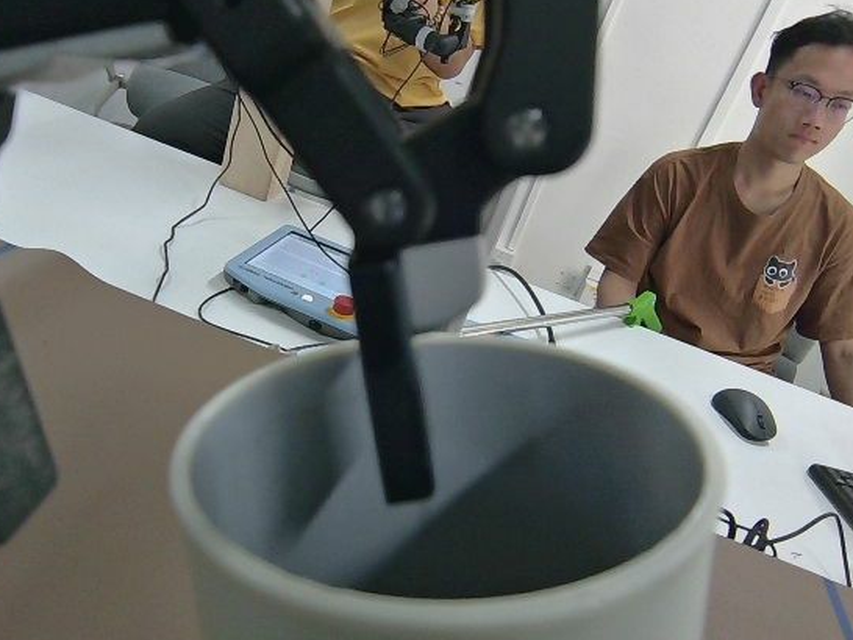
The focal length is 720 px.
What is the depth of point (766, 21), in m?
2.123
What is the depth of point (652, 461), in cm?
12.7
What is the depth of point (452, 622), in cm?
8.3
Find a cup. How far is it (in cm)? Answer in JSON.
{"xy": [550, 565], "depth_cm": 14.8}
